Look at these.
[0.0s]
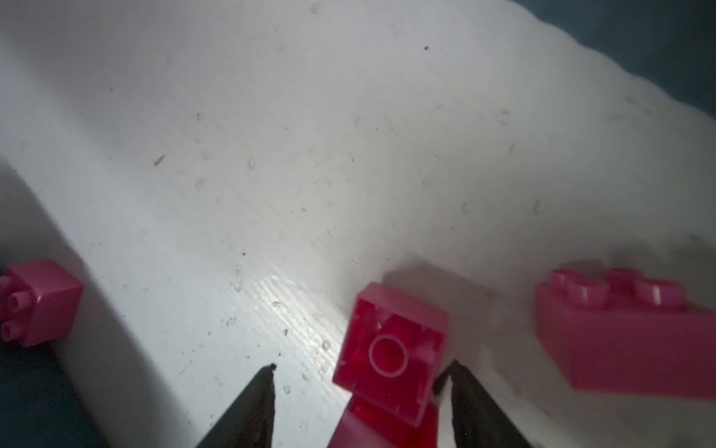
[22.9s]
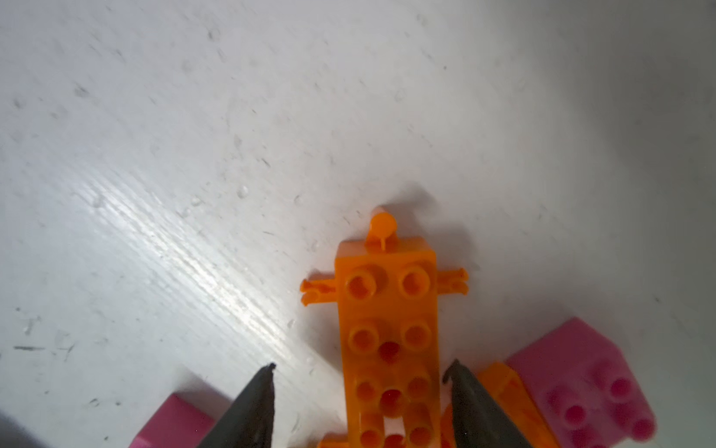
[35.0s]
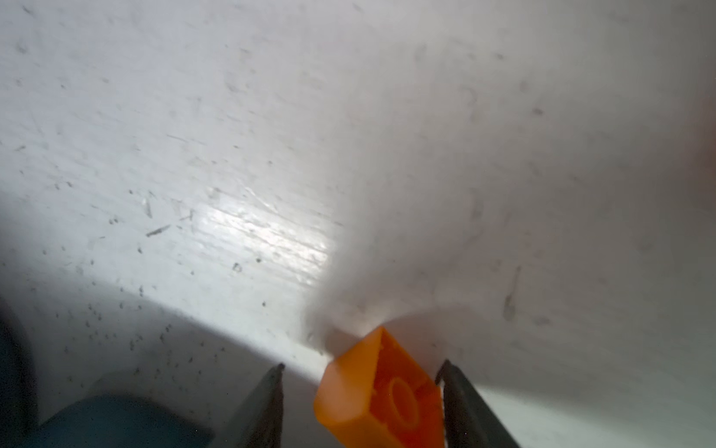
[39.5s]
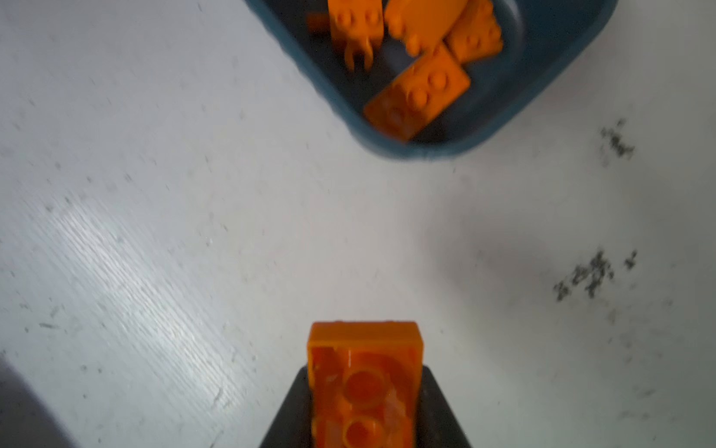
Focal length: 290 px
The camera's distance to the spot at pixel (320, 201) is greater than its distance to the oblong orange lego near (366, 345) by 112 millimetres.
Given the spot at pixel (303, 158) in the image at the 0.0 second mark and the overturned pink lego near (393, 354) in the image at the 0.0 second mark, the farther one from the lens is the spot at pixel (303, 158) in the image at the 0.0 second mark.
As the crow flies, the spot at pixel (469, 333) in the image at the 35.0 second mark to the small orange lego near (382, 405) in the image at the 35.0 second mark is 34 millimetres.
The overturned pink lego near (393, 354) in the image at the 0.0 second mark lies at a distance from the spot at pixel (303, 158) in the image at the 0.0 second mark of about 83 millimetres.
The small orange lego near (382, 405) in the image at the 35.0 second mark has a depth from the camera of 80 millimetres.
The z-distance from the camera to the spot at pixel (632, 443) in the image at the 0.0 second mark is 98 millimetres.
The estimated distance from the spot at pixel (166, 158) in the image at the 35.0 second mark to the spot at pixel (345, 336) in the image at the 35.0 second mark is 82 millimetres.
